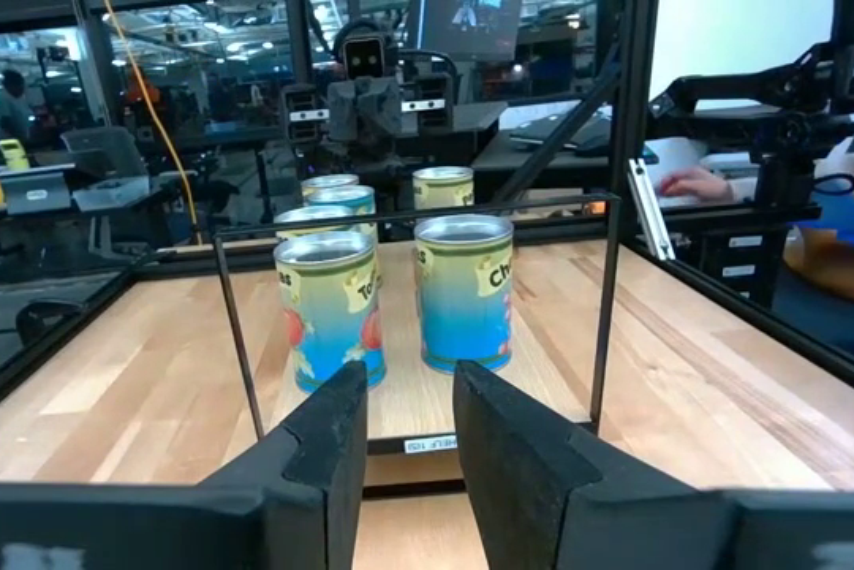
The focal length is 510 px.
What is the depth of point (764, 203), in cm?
74.6
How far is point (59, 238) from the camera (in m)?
3.372
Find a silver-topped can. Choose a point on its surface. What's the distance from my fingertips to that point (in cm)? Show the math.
Where the fingertips would meet: pixel (408, 380), depth ≈ 11.0 cm
Silver-topped can: pixel (442, 182), depth ≈ 53.9 cm
Forward = object depth − fingertip depth = 53.9 − 11.0 = 42.9 cm
Right of the fingertips ≈ 7.6 cm
Down from the fingertips ≈ -13.2 cm
Total distance = √(forward² + right² + down²) = √(42.9² + 7.6² + (-13.2)²) = 45.5 cm
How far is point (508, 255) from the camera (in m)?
0.344
